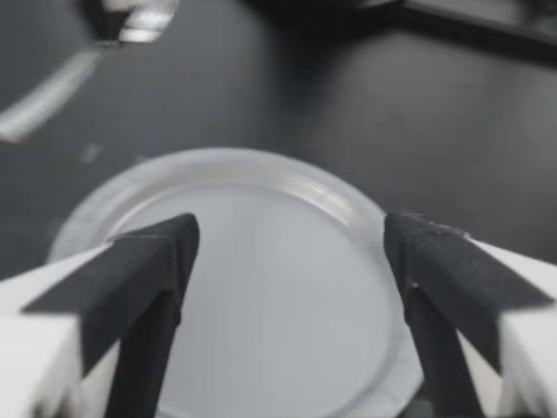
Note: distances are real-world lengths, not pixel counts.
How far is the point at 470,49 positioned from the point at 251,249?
0.415 meters

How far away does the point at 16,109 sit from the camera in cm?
53.1

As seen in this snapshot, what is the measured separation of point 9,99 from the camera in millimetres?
538

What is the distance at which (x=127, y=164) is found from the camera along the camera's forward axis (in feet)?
1.670

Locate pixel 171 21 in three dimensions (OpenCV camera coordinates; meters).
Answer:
(-0.111, -0.194, 0.658)

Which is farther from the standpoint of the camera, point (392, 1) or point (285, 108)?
point (392, 1)

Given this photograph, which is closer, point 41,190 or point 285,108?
point 41,190

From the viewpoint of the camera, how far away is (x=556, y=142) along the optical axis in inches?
24.74

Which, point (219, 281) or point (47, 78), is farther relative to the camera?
point (47, 78)

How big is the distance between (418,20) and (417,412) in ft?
1.648

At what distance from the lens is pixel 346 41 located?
690 millimetres

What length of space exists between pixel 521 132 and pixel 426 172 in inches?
5.49

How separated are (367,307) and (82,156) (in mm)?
251

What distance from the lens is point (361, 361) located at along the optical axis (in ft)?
1.376

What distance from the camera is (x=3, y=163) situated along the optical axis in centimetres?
48.9

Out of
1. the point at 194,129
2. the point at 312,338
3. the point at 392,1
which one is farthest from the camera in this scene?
the point at 392,1

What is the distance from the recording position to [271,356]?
0.412 m

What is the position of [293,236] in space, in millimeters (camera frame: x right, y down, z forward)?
(12, 21, 484)

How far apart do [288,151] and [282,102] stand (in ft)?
0.227

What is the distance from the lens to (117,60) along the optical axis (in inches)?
23.56

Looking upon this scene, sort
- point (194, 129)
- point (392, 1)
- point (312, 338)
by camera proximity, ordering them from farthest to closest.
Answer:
point (392, 1) → point (194, 129) → point (312, 338)

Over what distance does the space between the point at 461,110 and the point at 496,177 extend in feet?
0.314

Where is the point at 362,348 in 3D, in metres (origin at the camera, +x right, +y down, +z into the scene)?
(0.056, 0.094, 0.427)
